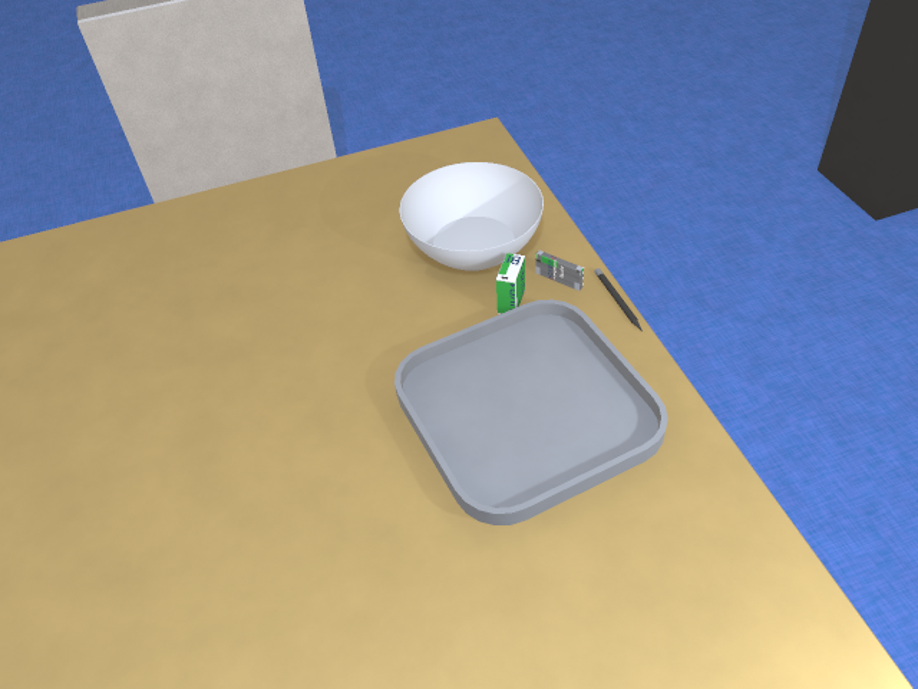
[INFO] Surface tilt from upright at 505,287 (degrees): 1
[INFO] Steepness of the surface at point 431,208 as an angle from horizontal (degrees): 54
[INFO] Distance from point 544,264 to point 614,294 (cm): 9.2
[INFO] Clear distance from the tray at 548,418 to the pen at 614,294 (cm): 4.8
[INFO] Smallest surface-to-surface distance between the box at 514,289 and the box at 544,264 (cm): 3.3
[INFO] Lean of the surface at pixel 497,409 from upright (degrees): 90
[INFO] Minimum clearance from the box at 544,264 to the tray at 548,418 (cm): 4.3
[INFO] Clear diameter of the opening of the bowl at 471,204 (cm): 17.4
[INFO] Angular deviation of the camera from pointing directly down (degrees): 43
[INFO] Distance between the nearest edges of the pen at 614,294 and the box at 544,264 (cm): 2.3
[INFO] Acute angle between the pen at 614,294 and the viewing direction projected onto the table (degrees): 16
